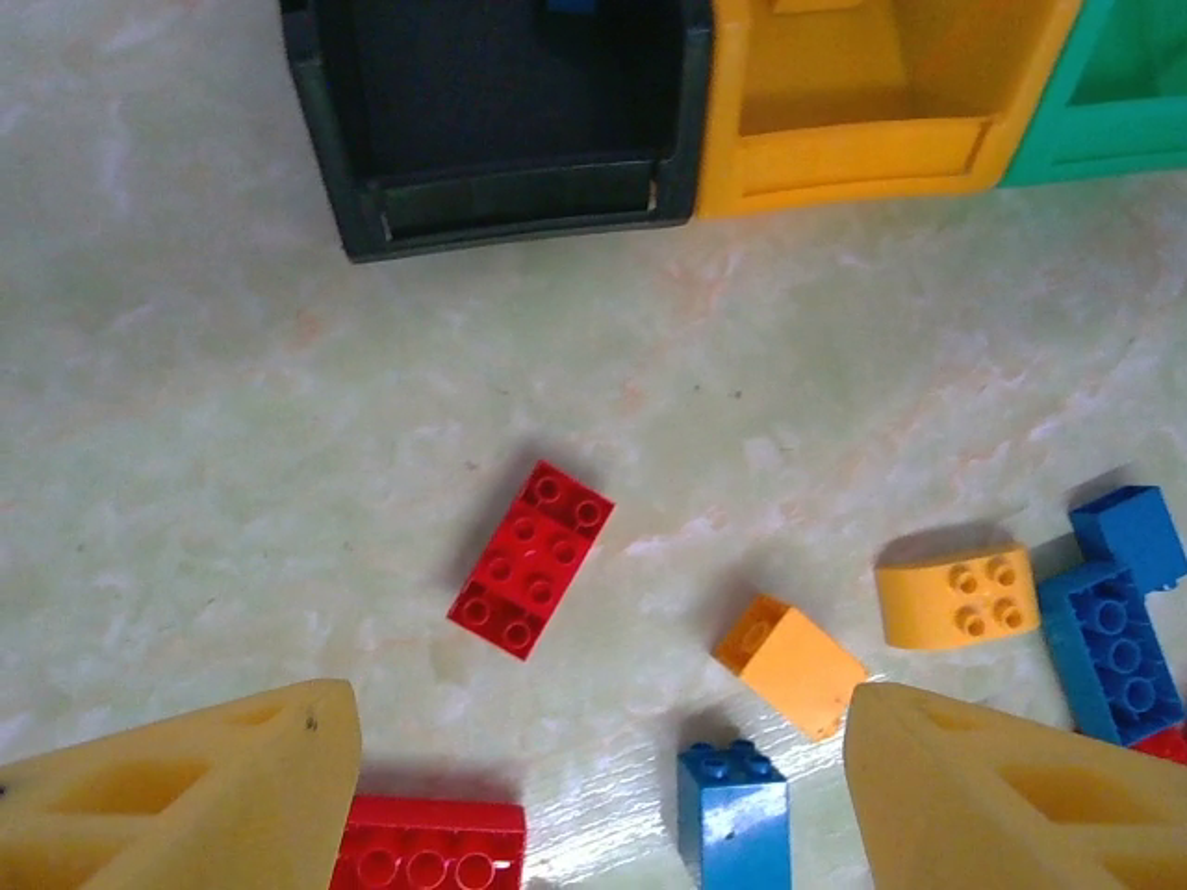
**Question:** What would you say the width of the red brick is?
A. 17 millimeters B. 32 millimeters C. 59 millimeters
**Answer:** B

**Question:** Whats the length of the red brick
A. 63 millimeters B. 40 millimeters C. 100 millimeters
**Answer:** A

